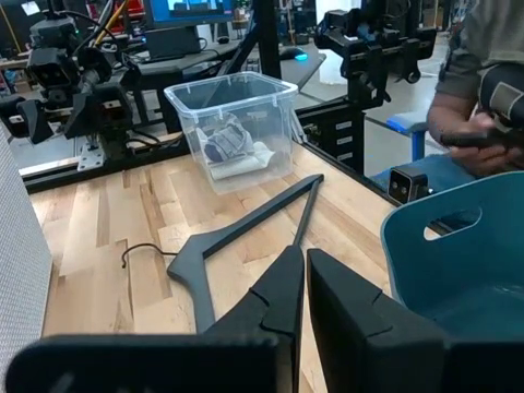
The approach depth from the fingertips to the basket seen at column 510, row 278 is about 20.9 cm.
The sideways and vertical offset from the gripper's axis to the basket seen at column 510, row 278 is 23.0 cm right and 14.1 cm down.
